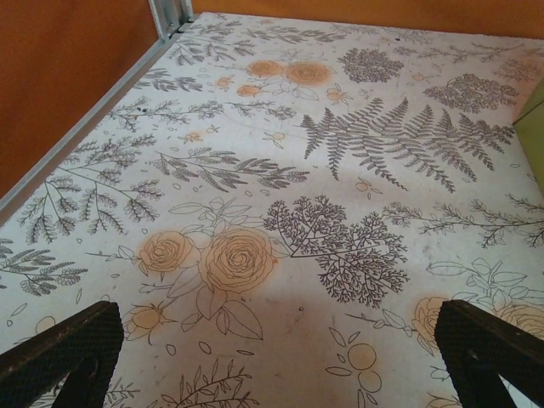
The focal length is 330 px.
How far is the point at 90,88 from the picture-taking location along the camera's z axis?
341mm

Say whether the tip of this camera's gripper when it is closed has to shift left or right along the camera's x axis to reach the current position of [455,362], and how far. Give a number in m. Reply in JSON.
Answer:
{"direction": "right", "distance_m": 0.046}

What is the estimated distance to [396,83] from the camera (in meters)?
0.283

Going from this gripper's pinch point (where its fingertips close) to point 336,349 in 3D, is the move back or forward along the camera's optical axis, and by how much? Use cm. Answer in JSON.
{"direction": "forward", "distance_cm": 5.3}

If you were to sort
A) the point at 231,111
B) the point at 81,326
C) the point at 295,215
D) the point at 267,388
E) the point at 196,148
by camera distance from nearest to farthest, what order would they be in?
the point at 81,326, the point at 267,388, the point at 295,215, the point at 196,148, the point at 231,111

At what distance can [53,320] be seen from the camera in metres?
0.161

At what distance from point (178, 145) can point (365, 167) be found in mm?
132

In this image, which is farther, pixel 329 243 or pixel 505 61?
pixel 505 61

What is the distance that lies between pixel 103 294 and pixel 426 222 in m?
0.181

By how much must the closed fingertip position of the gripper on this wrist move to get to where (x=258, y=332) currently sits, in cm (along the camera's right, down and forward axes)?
(-0.8, 2.7, 5.9)

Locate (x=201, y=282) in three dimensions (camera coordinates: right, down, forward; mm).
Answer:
(-37, 41, 172)

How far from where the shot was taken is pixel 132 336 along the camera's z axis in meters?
0.155

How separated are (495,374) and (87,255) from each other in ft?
0.621

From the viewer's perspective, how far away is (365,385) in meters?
0.139

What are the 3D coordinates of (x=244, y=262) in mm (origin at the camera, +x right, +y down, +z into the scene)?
(-15, 32, 179)

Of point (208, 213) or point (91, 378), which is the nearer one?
point (91, 378)

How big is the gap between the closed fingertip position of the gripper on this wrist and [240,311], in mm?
71

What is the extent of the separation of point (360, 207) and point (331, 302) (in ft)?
0.208

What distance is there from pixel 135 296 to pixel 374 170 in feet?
0.530

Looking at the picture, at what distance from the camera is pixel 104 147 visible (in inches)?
9.54

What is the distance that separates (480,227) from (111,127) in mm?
264

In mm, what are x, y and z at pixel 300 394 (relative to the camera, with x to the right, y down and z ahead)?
(12, 80, 138)

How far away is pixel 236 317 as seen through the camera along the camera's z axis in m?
0.159

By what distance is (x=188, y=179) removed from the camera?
21.8cm

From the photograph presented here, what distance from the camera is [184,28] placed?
410 mm

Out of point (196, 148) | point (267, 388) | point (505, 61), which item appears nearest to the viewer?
point (267, 388)

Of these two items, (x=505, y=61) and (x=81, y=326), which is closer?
(x=81, y=326)
